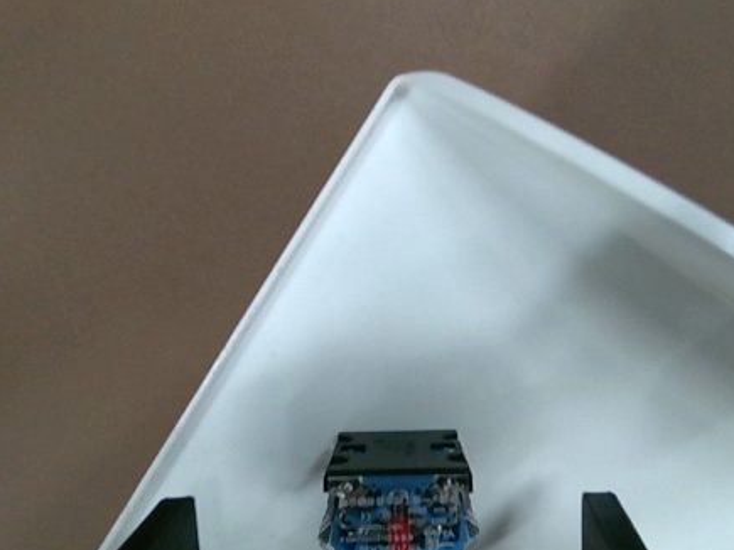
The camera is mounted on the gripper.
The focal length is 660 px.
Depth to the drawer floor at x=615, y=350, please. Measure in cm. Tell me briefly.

Somewhere near 17.5 cm.

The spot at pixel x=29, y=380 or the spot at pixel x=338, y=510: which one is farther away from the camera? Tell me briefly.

The spot at pixel x=29, y=380 is the farther one.

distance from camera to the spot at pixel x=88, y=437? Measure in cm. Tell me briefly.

33.7 cm from the camera.

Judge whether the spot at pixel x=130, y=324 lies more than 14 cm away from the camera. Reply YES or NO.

YES

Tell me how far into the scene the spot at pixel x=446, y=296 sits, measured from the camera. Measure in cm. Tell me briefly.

It's roughly 17.4 cm from the lens.

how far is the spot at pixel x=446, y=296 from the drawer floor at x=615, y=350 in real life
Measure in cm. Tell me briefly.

About 4.9 cm.

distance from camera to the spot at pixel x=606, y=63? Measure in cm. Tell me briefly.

Approximately 29.7 cm.

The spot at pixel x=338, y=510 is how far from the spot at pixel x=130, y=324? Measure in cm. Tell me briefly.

About 20.1 cm.

